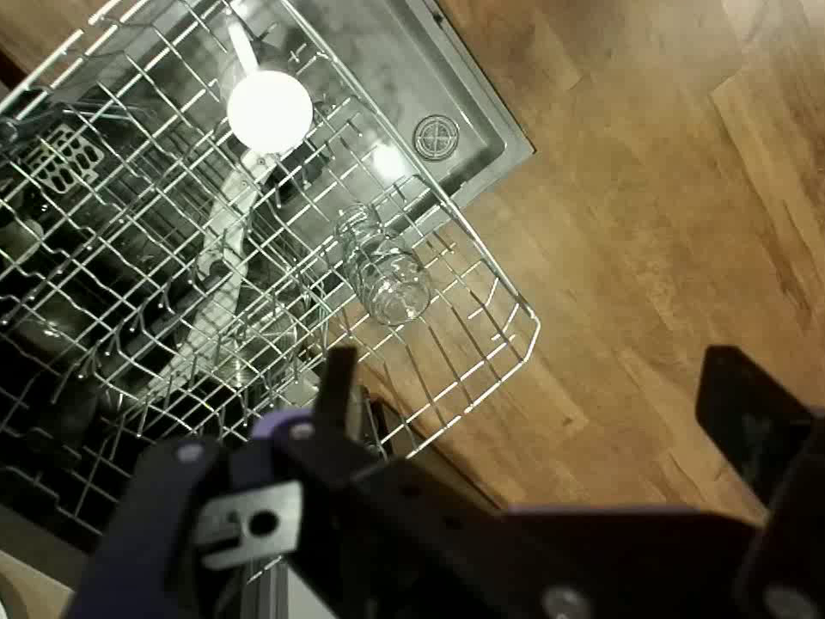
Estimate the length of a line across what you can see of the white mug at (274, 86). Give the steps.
Real size: about 6.5 cm
Edges: (234, 86), (303, 87)
Size in the image = sqrt((303 - 234)^2 + (87 - 86)^2) = 69 px
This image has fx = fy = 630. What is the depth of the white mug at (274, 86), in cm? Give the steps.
Distance from the camera = focal length * real size / size in the image = 630 * 6.5 / 69 = 59.3 cm
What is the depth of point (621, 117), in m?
1.44
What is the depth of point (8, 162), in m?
0.68
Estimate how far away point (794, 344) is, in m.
1.88
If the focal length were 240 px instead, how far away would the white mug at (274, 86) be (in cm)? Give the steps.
Distance from the camera = focal length * real size / size in the image = 240 * 6.5 / 69 = 22.6 cm
